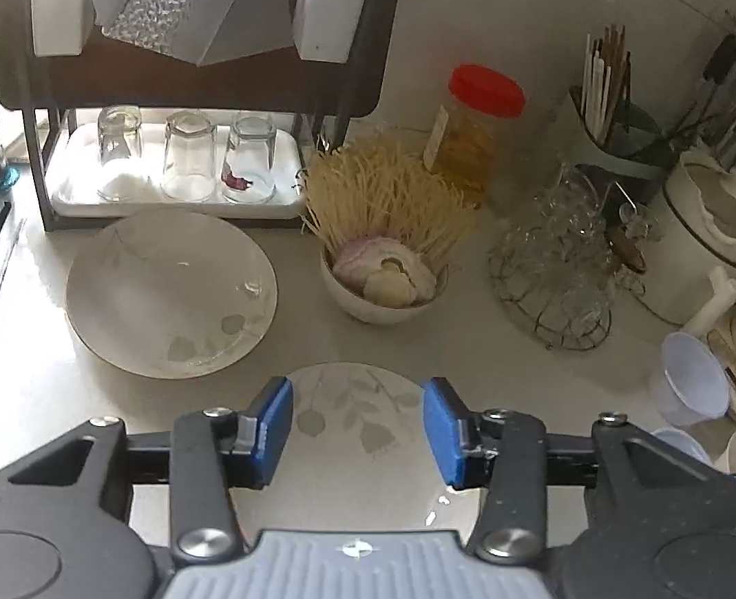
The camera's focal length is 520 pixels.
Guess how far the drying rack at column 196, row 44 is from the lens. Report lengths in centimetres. Roughly 36.6 cm from the viewpoint.
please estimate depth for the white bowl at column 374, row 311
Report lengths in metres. Roughly 0.433 m from the viewpoint.
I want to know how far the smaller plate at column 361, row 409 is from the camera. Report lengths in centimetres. Around 41.6 cm.
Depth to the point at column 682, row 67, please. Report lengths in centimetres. 61.1 cm or so.
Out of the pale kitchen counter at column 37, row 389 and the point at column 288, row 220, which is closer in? The pale kitchen counter at column 37, row 389 is in front.
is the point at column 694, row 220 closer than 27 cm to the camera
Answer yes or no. no
